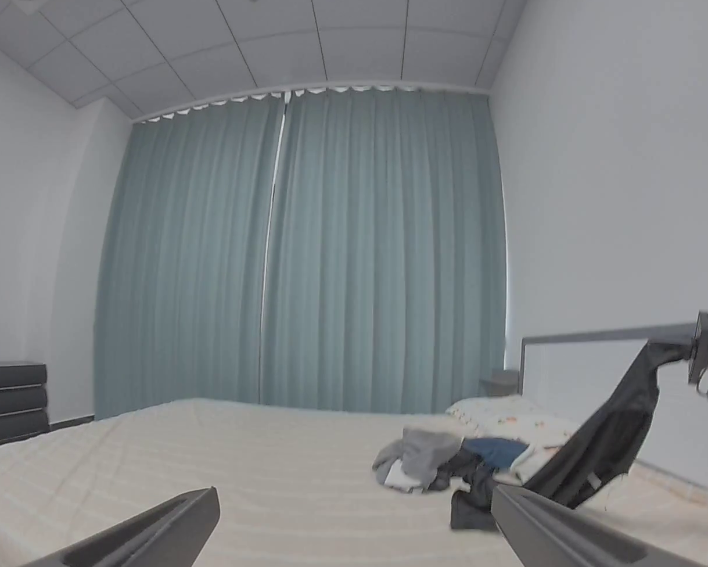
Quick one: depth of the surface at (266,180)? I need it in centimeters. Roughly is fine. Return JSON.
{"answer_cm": 226}
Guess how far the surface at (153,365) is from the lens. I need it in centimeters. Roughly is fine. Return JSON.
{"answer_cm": 202}
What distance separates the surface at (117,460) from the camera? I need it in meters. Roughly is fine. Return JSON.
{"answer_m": 0.61}
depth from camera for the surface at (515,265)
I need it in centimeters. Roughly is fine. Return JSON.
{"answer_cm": 187}
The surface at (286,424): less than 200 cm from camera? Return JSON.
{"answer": true}
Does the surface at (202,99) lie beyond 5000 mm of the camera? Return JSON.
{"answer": false}
